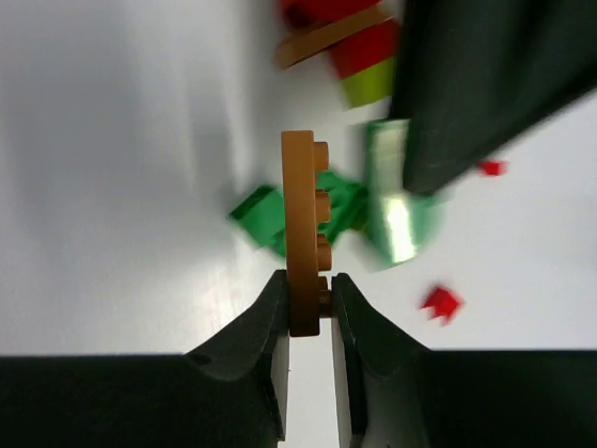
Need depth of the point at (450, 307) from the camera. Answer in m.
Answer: 0.296 metres
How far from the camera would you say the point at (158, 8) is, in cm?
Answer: 22.1 centimetres
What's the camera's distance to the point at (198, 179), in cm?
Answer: 24.0 centimetres
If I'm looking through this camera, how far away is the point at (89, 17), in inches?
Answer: 8.3 inches
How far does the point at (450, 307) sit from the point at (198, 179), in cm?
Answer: 19.4 centimetres
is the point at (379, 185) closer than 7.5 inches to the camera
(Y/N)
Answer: Y
